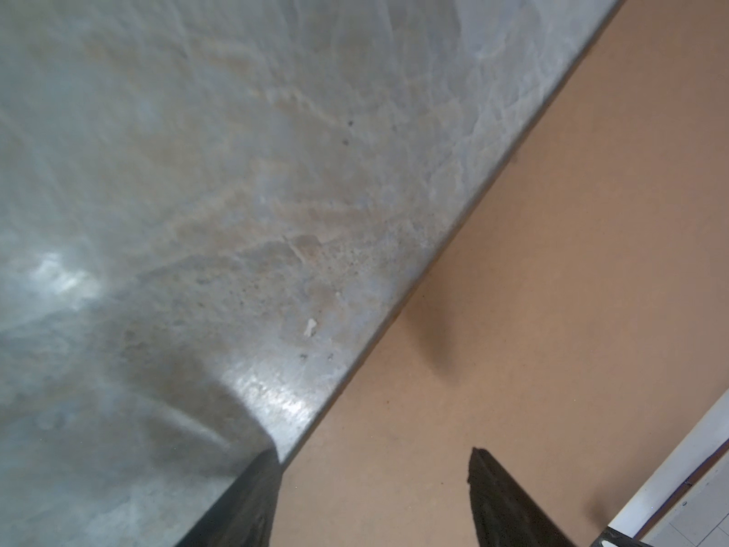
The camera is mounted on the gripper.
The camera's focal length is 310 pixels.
I'm checking: the surface at (423, 18) further than 10 cm from the camera? (Y/N)
N
Of the two, the brown backing board at (591, 260) and the surface at (24, 525), which one is farther back?
brown backing board at (591, 260)
How far from the camera would you say the surface at (675, 318) is in centimetres? Leave out the unit.
16.7
Can you tell me whether the surface at (496, 282) or the surface at (322, 219) is closer to the camera?
surface at (322, 219)
distance camera the surface at (620, 239)
(in centimetres) Leave out the unit.
12.0
Estimate how far from the lens the surface at (581, 29) is. (in centimetres) Leave out the unit.
8.1
